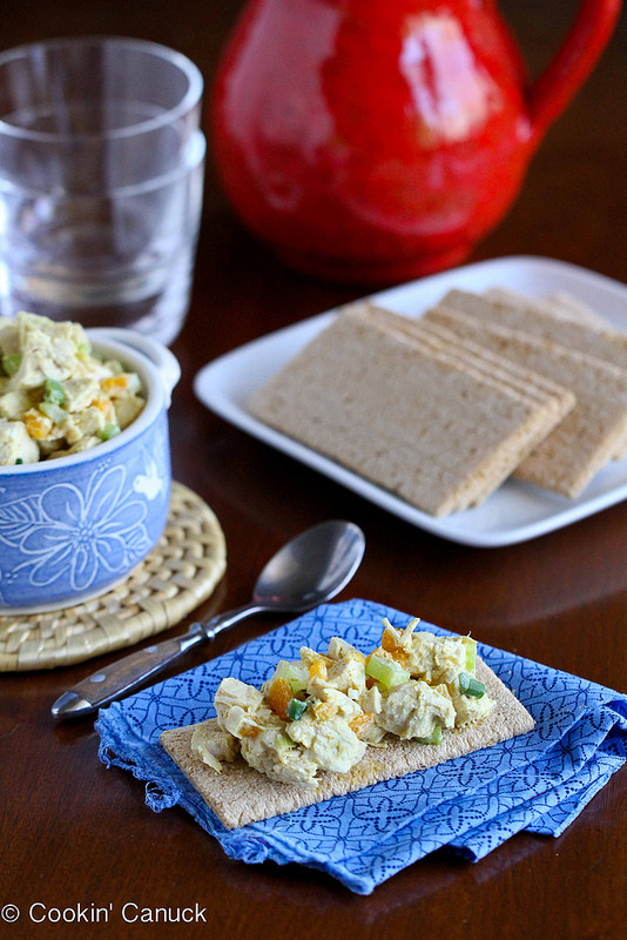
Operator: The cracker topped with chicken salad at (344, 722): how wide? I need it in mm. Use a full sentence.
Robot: The cracker topped with chicken salad at (344, 722) has a width of 51mm.
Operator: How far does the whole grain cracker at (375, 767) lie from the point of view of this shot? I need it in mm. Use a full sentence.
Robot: In this image, the depth of the whole grain cracker at (375, 767) is roughly 577mm.
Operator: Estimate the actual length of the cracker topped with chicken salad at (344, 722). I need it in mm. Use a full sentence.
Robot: The span of the cracker topped with chicken salad at (344, 722) along its longest direction is 110mm.
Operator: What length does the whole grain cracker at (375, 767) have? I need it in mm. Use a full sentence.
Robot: From one end to the other, the whole grain cracker at (375, 767) is roughly 115mm.
